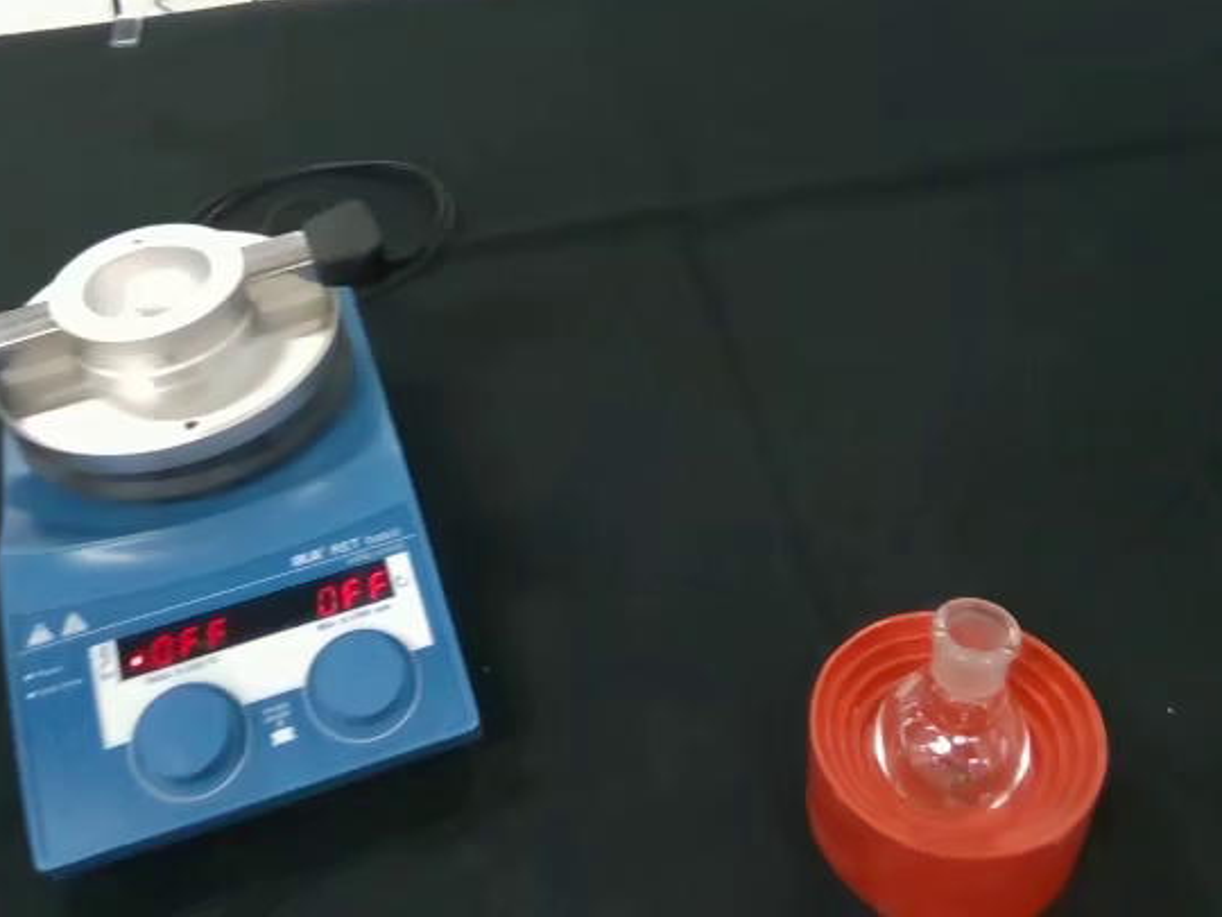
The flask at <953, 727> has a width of 4.2 cm.
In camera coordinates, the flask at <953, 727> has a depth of 44.8 cm.
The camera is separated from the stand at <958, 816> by 45.2 cm.
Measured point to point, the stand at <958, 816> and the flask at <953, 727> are 3.0 cm apart.
